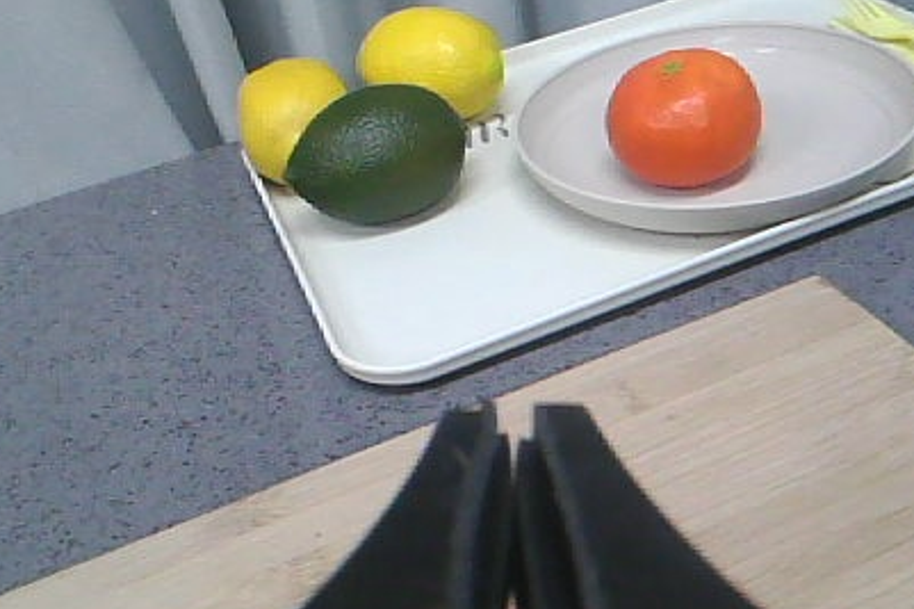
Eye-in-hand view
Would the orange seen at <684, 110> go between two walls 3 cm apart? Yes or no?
no

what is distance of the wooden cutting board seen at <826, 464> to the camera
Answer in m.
0.360 m

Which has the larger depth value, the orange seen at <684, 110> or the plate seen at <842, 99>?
the plate

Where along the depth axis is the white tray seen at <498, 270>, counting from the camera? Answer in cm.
49.7 cm

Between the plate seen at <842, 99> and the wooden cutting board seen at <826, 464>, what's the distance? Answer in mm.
276 mm

